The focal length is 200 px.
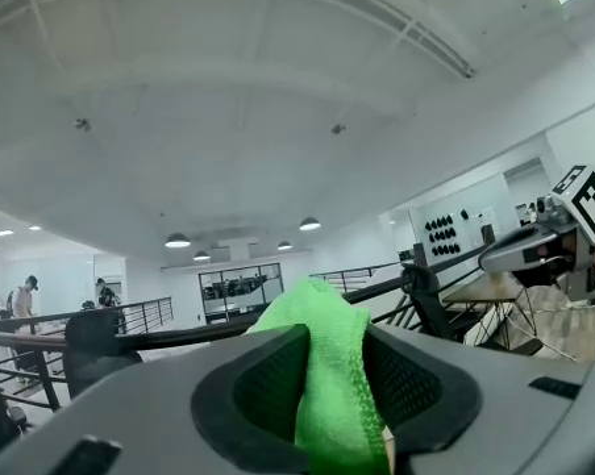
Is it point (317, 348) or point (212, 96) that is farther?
point (212, 96)

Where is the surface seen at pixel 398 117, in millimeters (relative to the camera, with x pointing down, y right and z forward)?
(-2173, 1759, 2912)

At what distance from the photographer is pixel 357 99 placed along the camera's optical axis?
2518mm

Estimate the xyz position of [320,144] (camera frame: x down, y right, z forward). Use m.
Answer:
(-1.724, 0.390, 3.409)

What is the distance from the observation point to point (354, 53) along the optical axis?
180.8 centimetres

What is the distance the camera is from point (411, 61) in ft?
5.93

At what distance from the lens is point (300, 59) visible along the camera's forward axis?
1917 millimetres

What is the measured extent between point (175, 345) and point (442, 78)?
4200mm

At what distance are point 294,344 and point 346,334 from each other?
0.03 meters

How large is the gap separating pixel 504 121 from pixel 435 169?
128.5 centimetres

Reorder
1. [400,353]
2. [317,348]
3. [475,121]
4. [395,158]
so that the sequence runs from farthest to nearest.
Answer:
1. [395,158]
2. [475,121]
3. [317,348]
4. [400,353]

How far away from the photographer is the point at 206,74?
1.94 m

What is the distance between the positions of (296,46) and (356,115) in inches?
58.62

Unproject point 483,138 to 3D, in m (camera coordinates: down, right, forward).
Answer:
(-1.369, 2.540, 1.828)

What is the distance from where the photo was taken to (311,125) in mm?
2990

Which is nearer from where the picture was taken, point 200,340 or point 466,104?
point 200,340

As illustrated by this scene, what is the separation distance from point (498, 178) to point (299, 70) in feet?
14.55

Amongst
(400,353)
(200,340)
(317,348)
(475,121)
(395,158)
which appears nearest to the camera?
(400,353)

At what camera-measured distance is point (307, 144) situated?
11.076 feet

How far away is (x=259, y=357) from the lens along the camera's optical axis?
0.241ft

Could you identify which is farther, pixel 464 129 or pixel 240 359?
pixel 464 129

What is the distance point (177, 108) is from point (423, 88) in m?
3.68

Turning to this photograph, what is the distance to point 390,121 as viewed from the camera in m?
3.00
